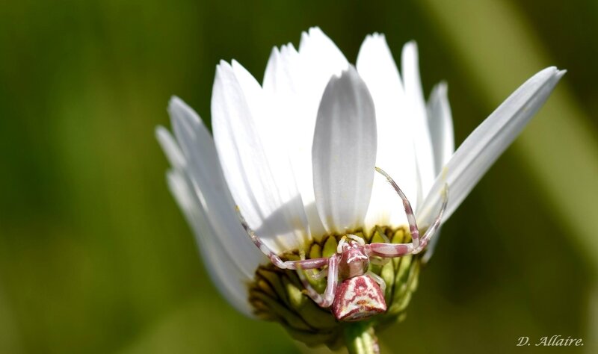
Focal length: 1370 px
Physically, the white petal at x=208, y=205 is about 1.9 centimetres in length.
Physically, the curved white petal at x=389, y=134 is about 1.6 centimetres in length.
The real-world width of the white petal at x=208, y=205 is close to 0.4 centimetres.
